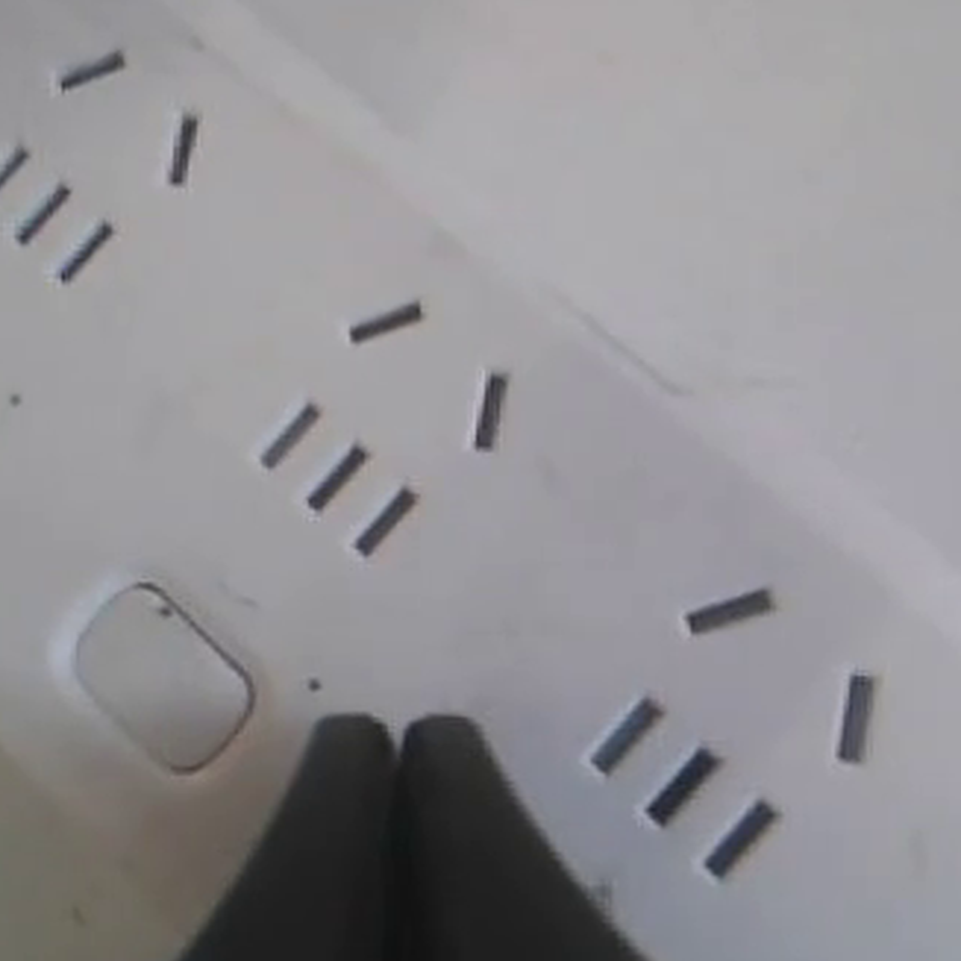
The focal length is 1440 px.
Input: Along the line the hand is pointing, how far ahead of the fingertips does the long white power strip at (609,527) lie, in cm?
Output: 2.0 cm
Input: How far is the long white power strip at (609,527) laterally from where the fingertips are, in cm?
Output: Right: 2.2 cm
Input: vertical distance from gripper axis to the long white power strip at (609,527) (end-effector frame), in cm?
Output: Up: 2.4 cm
